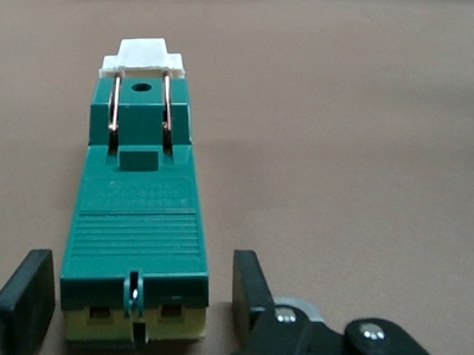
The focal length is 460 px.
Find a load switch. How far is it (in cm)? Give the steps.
Pixel: (135, 208)
Endpoints: (78, 194), (198, 194)
Apparent size = 198 - 78 = 120 px
Actual size ≈ 4.2 cm
Depth = focal length × actual size / apparent size = 460 × 4.2 / 120 = 16.1 cm
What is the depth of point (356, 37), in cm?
42.8
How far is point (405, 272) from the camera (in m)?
0.17
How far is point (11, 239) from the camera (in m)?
0.18
